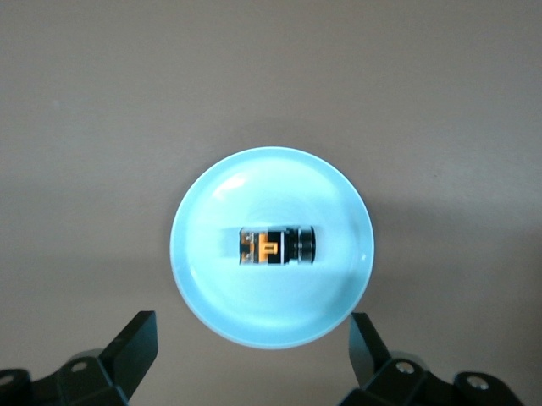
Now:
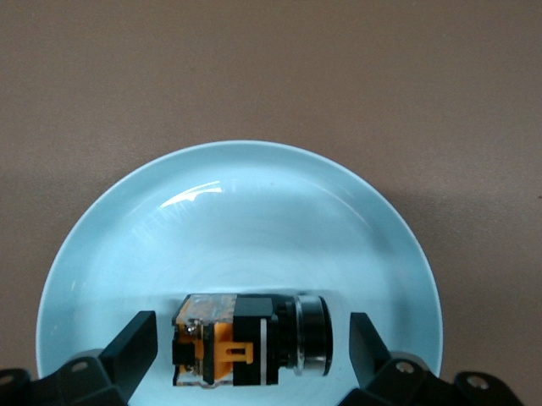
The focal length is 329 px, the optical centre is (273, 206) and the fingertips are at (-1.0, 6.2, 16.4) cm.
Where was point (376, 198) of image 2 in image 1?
[342, 179]
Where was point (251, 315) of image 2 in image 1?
[276, 230]
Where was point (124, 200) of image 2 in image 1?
[209, 179]
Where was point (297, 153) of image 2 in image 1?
[300, 153]
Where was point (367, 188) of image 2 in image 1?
[337, 173]
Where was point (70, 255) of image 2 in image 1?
[185, 206]
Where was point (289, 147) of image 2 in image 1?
[296, 150]
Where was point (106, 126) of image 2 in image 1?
[198, 138]
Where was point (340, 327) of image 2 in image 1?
[320, 243]
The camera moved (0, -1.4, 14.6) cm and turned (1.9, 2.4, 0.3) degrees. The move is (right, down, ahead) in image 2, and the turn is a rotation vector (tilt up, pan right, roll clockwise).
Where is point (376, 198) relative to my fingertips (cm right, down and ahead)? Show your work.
Match in image 1: (342, 179)
Lens distortion: small
Corrected for the turn = (342, 179) rotated by (-1.9, -2.4, -0.3) degrees = (327, 190)
Shift in x = 327 - 376 = -49 px
Pixels from centre = 327 - 273 = 54 px
Depth = (focal length * move right - pixels from centre * move ahead) / shift = (329 * 0 - 54 * 14.6) / (-49) = (0 - 788.4) / (-49) = -788.4 / (-49) = 16.1 cm
Right of the camera = (x - centre x) * depth / focal length = (376 - 273) * 16.1 / 329 = 5.0 cm
Down from the camera = (y - centre y) * depth / focal length = (198 - 206) * 16.1 / 329 = -0.4 cm
Offset = (right, down, depth) - fingertips = (5.0, -0.4, 16.1) - (-1.0, 6.2, 16.4) = (6.0, -6.6, -0.3) cm
If I closed now, would that point be between the fingertips? no
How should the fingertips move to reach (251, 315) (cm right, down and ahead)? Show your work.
Match in image 1: (276, 230)
Lens distortion: small
Corrected for the turn = (276, 230) rotated by (-1.9, -2.4, -0.3) degrees = (262, 241)
Shift in y = 241 - 315 = -74 px
Pixels from centre = 241 - 206 = 35 px
Depth = (focal length * move down - pixels from centre * move ahead) / shift = (329 * (-1.4) - 35 * 14.6) / (-74) = (-460.6 - 511) / (-74) = -971.6 / (-74) = 13.1 cm
Right of the camera = (x - centre x) * depth / focal length = (251 - 273) * 13.1 / 329 = -0.9 cm
Down from the camera = (y - centre y) * depth / focal length = (315 - 206) * 13.1 / 329 = 4.3 cm
Offset = (right, down, depth) - fingertips = (-0.9, 4.3, 13.1) - (-1.0, 6.2, 16.4) = (0.1, -1.9, -3.3) cm
If I closed now, would that point be between the fingertips? no
